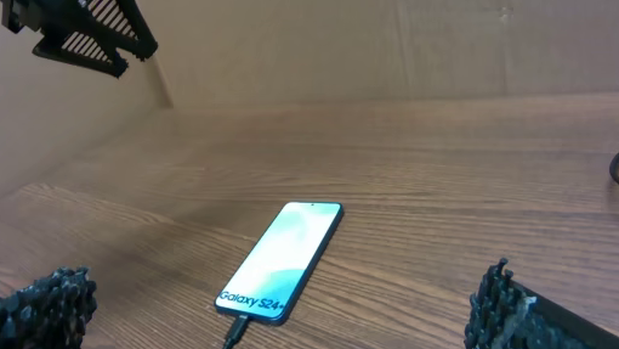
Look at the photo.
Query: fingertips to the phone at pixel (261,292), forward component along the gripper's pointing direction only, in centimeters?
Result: Approx. 19.5 cm.
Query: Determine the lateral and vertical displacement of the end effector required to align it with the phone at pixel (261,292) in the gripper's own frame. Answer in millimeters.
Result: You'd move 24 mm left and 194 mm down.
